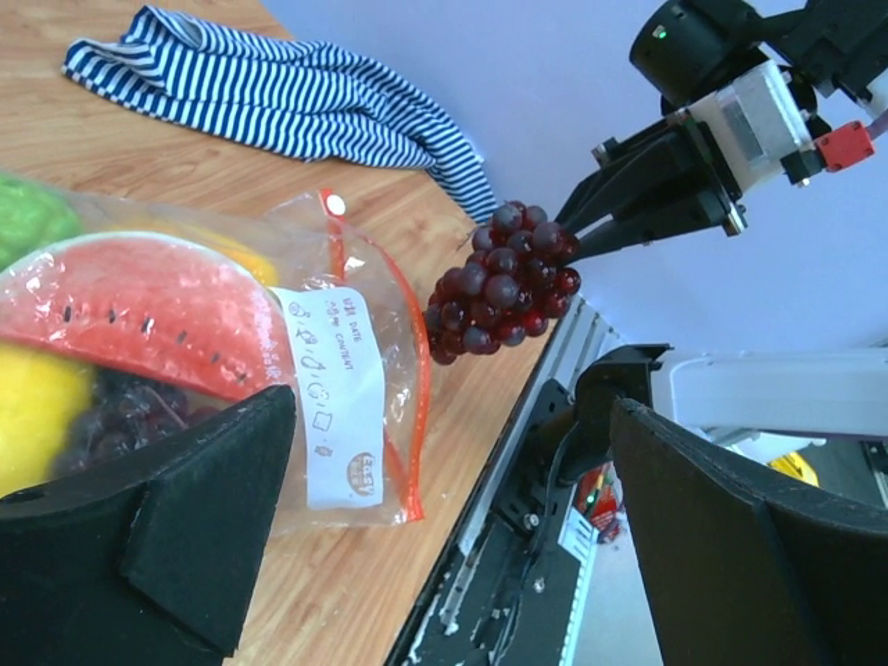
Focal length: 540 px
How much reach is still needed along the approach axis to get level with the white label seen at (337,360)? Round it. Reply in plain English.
Estimated 11 cm.
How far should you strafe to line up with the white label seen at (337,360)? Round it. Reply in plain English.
Something like 7 cm left.
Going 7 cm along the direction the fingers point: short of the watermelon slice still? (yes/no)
Yes.
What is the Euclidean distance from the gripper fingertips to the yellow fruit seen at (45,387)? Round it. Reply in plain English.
Distance is 21 cm.
